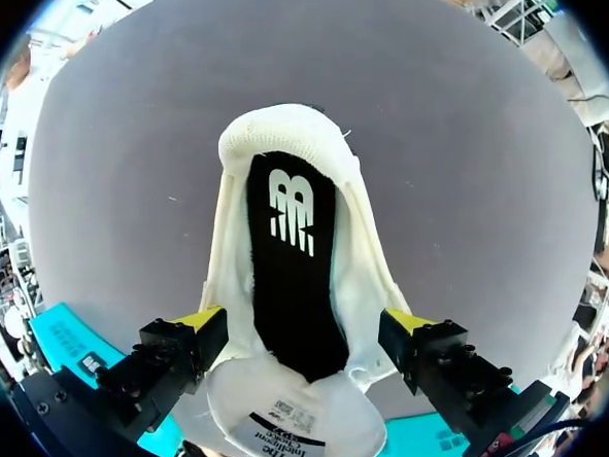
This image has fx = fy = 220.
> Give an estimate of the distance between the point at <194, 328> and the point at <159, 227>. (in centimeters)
17.1 centimeters.
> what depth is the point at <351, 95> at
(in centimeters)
16.4 centimeters.
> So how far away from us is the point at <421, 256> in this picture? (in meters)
0.183 meters.
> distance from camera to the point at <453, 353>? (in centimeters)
5.4 centimeters.
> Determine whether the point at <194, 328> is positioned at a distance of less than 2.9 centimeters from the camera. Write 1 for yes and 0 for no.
0
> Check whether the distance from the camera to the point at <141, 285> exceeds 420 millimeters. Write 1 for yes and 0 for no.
0
